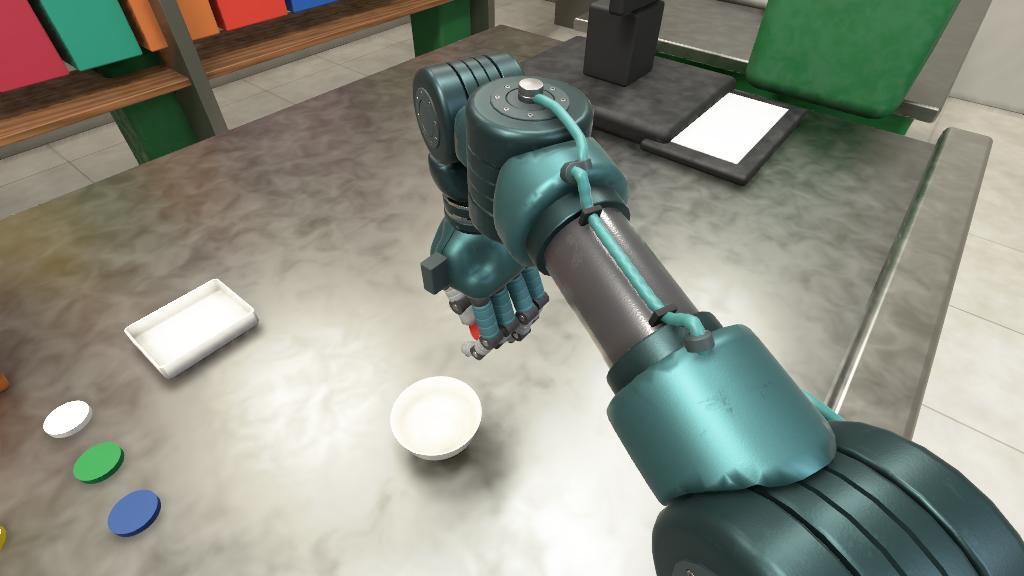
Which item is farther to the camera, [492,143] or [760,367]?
[492,143]

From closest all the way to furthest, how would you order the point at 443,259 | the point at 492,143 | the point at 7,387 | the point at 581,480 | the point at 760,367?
the point at 760,367, the point at 492,143, the point at 443,259, the point at 581,480, the point at 7,387

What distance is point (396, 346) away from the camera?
2.625 ft

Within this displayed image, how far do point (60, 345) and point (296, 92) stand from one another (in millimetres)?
3096

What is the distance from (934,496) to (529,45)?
1799 millimetres

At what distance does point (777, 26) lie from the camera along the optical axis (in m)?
1.35

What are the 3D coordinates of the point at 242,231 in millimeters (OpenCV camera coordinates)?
(-525, -110, 1004)

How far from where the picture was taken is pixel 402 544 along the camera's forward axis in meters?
0.59

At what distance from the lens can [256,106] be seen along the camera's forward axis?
3.30 metres

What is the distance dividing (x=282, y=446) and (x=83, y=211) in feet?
2.52

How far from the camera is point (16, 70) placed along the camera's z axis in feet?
5.63

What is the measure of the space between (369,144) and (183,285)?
1.789 ft

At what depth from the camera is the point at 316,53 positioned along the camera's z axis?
3947mm

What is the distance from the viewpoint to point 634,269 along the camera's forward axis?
259 millimetres

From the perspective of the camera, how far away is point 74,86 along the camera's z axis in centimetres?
200.0

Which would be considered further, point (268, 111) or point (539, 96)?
point (268, 111)

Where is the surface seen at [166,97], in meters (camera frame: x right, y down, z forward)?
(-1.501, -0.827, 2.237)

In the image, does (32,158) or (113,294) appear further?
(32,158)

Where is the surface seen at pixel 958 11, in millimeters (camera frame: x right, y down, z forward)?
(1926, -1193, 2221)

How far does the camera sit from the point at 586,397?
2.414ft

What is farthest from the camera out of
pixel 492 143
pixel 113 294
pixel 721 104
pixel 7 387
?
pixel 721 104

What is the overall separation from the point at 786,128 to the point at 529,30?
3.63 m

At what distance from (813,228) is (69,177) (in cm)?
338.0
